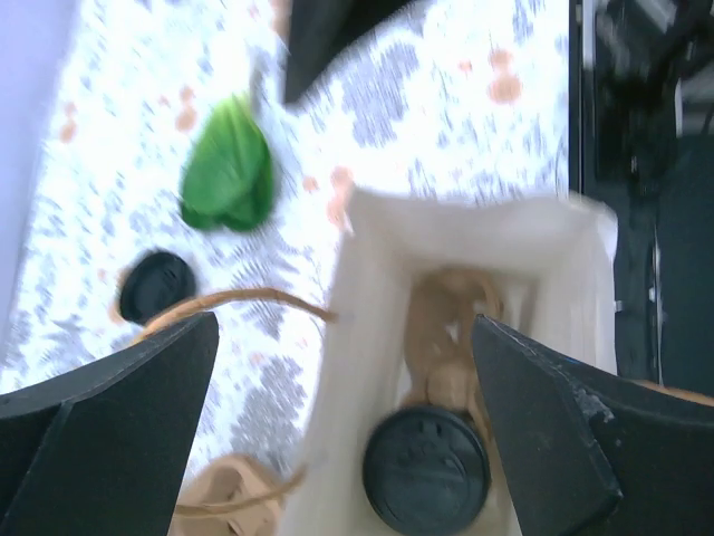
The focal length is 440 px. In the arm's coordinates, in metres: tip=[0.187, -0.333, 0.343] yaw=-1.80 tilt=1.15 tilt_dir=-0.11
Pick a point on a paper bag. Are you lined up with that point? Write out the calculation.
Paper bag: pixel (375, 274)
Where the gripper would land if it went straight down: (423, 365)
Offset right in the picture ≈ -0.015 m
Offset up in the picture ≈ 0.053 m
Picture right, in the arm's axes = (cos(yaw), sin(yaw)) = (cos(-1.80), sin(-1.80)) = (-0.227, -0.974)
Picture up, in the arm's axes = (-sin(yaw), cos(yaw)) = (0.974, -0.227)
Move = offset right × picture right + offset up × picture up = -0.015 × (-0.227, -0.974) + 0.053 × (0.974, -0.227) = (0.055, 0.003) m
Goal = tip + move = (0.187, -0.333) + (0.055, 0.003) = (0.242, -0.330) m
Length of the move = √(0.055² + 0.003²) = 0.055 m
Lined up (within 0.02 m)? 0.055 ≥ 0.02, so no
